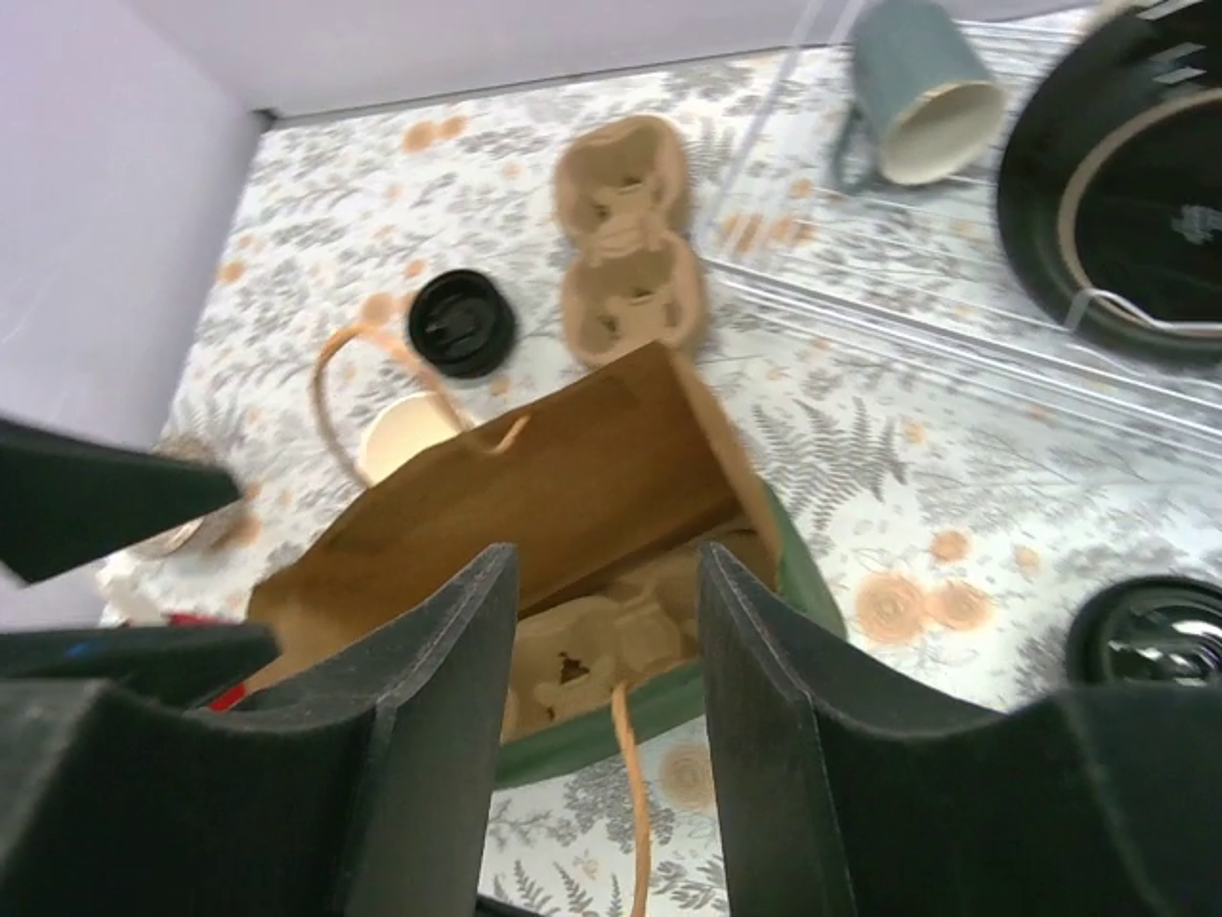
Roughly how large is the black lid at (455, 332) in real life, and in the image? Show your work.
Physical size ≈ 8.5 cm
Edges: (428, 360), (498, 290)
Size in pixels = √((498 − 428)² + (360 − 290)²) = 99 px
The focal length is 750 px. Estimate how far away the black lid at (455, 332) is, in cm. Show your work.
Depth = focal length × physical size ÷ size in pixels = 750 × 8.5 ÷ 99 = 64.4 cm
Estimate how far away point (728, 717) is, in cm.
10.9
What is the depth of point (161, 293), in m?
0.818
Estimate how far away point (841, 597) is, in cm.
49.8
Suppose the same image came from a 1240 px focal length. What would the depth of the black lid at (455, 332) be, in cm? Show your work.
Depth = focal length × physical size ÷ size in pixels = 1240 × 8.5 ÷ 99 = 106.5 cm
